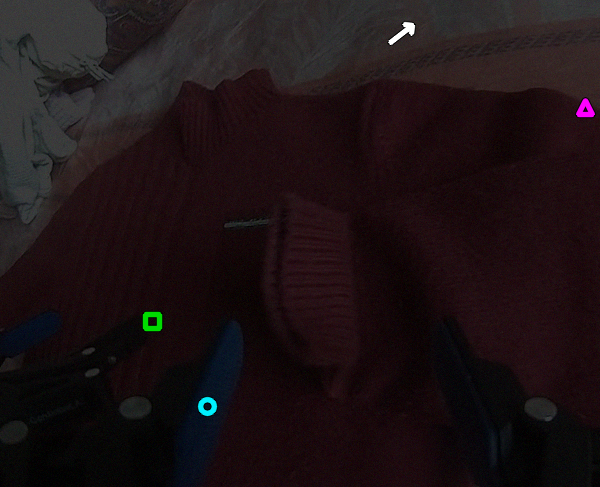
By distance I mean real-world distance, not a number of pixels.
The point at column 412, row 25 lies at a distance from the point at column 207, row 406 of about 33.1 cm.
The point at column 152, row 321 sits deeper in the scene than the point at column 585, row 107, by 13.5 cm.
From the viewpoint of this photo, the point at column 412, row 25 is 31.5 cm away.
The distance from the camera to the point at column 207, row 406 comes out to 9.3 cm.
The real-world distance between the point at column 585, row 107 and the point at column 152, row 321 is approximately 33.0 cm.
